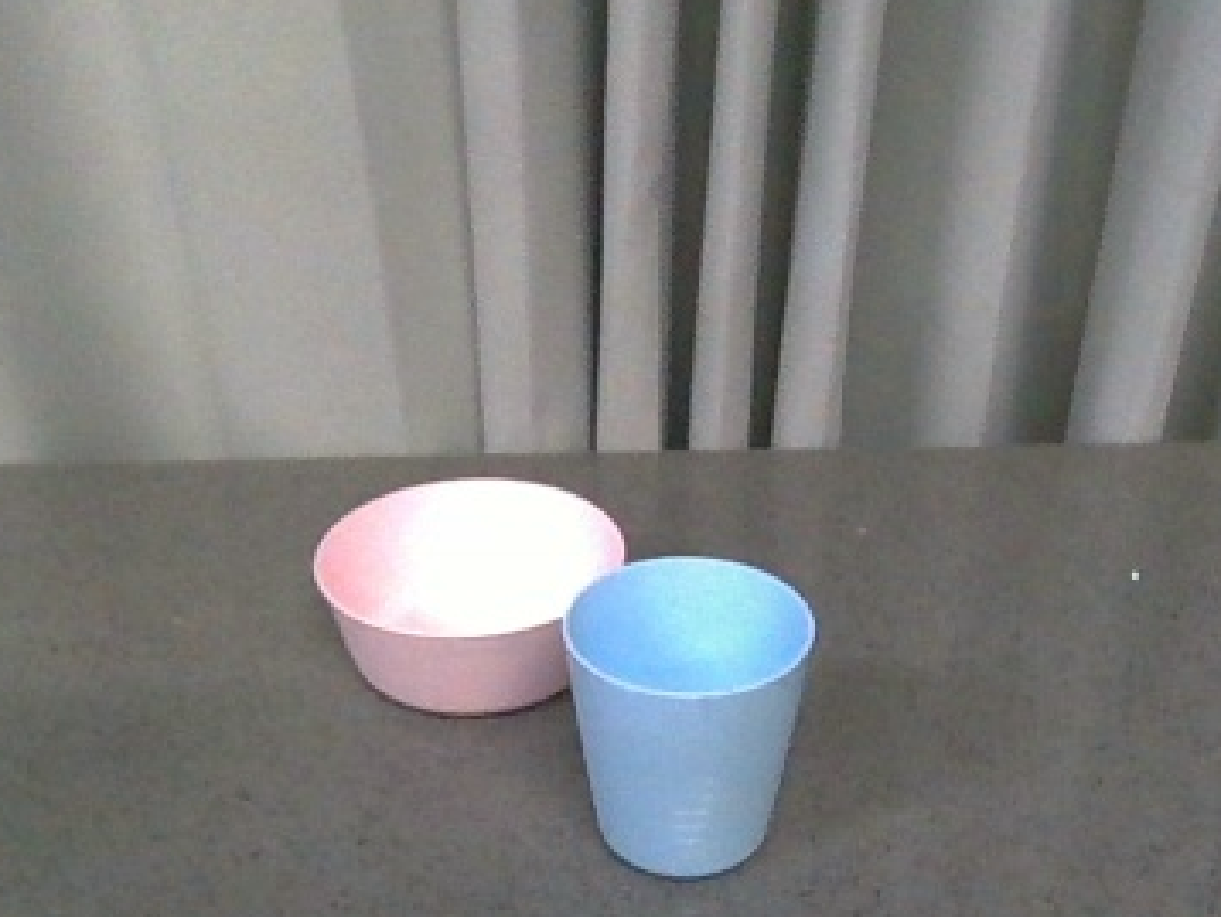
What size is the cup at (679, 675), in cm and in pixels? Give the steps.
Physical size: about 10.2 cm
Edge pixels: (639, 866), (705, 559)
Size in pixels = sqrt((705 - 639)^2 + (866 - 559)^2) = 314 px
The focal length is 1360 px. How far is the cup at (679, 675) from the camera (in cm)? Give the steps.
Depth = focal length * physical size / size in pixels = 1360 * 10.2 / 314 = 44.2 cm
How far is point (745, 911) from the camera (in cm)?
42.5
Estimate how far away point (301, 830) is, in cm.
46.1
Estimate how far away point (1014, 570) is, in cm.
60.4
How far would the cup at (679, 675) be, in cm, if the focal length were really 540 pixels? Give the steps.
Depth = focal length * physical size / size in pixels = 540 * 10.2 / 314 = 17.5 cm
